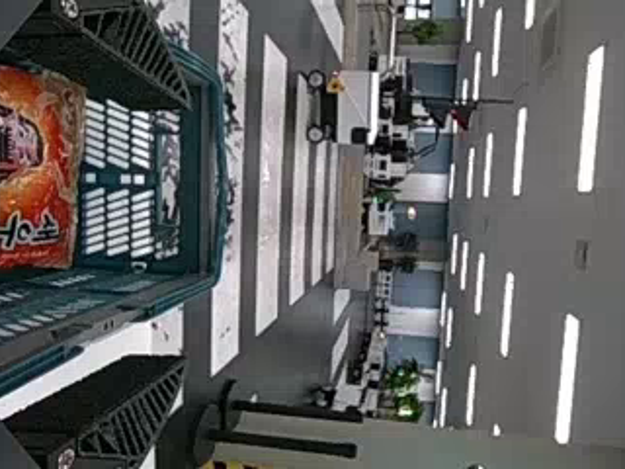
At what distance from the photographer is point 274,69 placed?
331.9 centimetres

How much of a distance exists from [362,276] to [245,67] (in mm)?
4627

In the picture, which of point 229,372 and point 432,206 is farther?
point 432,206

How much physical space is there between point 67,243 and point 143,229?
0.068m

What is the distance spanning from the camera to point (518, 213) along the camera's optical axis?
5.900 metres

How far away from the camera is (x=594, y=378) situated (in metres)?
3.255

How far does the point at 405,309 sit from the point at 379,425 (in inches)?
463.78

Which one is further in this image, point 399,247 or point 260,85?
point 399,247

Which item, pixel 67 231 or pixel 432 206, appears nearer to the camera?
pixel 67 231

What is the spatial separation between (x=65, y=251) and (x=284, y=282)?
141.50 inches

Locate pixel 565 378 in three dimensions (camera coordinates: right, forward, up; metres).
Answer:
(2.394, 3.797, -1.363)

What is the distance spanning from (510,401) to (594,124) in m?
3.899

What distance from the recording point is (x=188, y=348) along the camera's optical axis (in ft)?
7.471

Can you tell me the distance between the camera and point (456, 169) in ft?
42.485

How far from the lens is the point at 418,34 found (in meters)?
13.370

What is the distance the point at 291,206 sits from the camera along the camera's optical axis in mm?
4052

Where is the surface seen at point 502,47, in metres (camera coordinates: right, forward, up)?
(3.480, 7.403, 3.410)

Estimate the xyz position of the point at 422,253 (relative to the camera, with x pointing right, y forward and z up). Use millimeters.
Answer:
(3688, 13817, -619)

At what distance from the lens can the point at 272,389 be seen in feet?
12.520

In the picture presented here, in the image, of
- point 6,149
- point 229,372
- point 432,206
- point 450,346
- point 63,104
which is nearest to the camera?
point 6,149

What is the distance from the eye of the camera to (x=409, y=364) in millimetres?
10569

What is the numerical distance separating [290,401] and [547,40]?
17.002 ft

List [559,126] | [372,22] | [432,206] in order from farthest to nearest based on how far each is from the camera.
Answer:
1. [432,206]
2. [372,22]
3. [559,126]
